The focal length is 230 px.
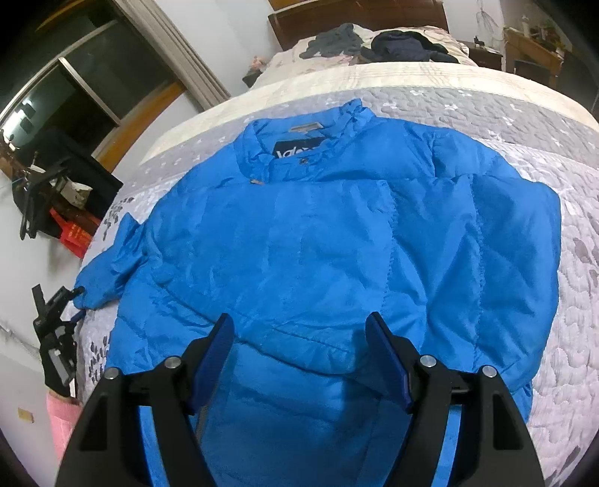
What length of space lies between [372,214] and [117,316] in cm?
35.2

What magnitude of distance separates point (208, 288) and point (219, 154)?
20.7 centimetres

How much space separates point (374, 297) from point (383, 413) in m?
0.073

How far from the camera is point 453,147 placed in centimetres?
15.3

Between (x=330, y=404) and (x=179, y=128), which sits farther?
(x=179, y=128)

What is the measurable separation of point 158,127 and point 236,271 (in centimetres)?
183.7

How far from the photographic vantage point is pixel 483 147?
13.9cm

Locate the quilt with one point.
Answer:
(562, 300)

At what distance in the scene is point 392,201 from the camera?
0.525 ft

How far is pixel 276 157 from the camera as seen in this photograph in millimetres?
260

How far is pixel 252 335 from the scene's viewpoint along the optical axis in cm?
15.3

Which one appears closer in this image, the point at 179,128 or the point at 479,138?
the point at 479,138

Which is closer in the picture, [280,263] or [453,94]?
[280,263]

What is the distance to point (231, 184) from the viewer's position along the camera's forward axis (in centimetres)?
25.2

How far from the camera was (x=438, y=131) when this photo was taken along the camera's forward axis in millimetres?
169

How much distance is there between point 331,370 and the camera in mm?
120

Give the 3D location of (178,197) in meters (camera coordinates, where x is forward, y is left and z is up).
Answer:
(0.296, 0.177, 0.084)

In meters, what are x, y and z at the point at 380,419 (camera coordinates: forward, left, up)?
(0.100, -0.046, -0.093)
